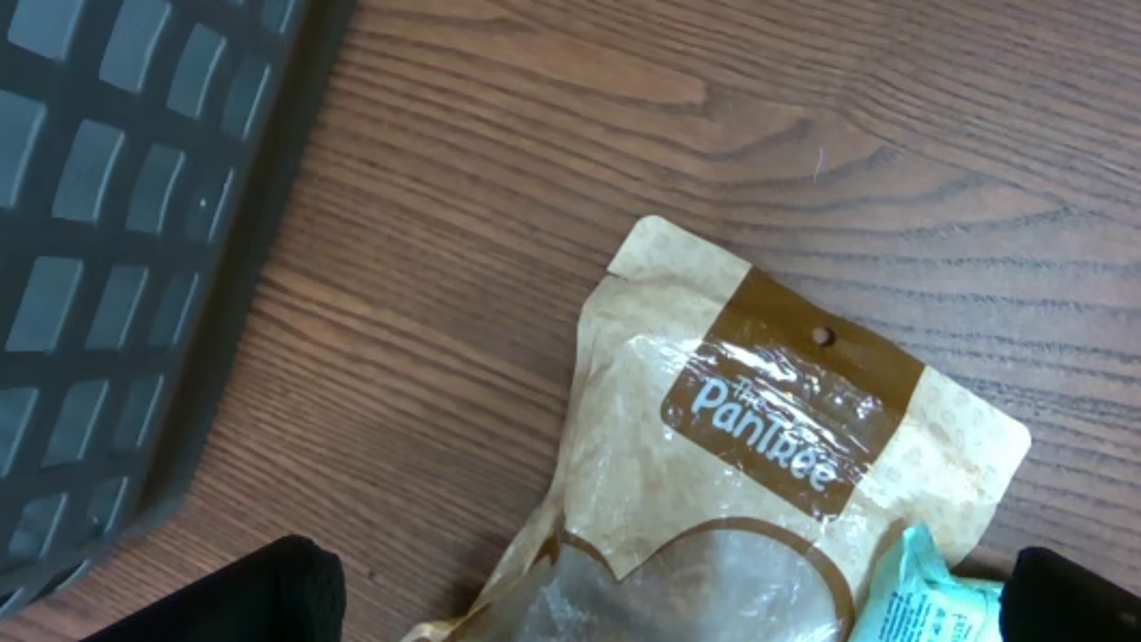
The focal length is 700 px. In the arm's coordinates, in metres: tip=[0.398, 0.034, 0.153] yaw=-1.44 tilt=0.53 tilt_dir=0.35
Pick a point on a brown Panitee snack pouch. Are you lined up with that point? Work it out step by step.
Brown Panitee snack pouch: at (771, 440)
Where the gripper would land: (712, 457)
Error right in the image ~ 0.019 m
Error up in the image ~ 0.006 m
Image right, in the arm's axes = (cos(yaw), sin(yaw)) = (cos(-1.44), sin(-1.44)) = (0.130, -0.991)
Image up, in the arm's axes = (-sin(yaw), cos(yaw)) = (0.991, 0.130)
Move = error right * image right + error up * image up = 0.019 * (0.130, -0.991) + 0.006 * (0.991, 0.130) = (0.008, -0.018) m
Target = tip + move = (0.398, 0.034) + (0.008, -0.018) = (0.406, 0.016) m
Distance to move = sqrt(0.008**2 + (-0.018)**2) = 0.01970 m
Lined up (within 0.02 m)? 0.01970 < 0.02, so yes
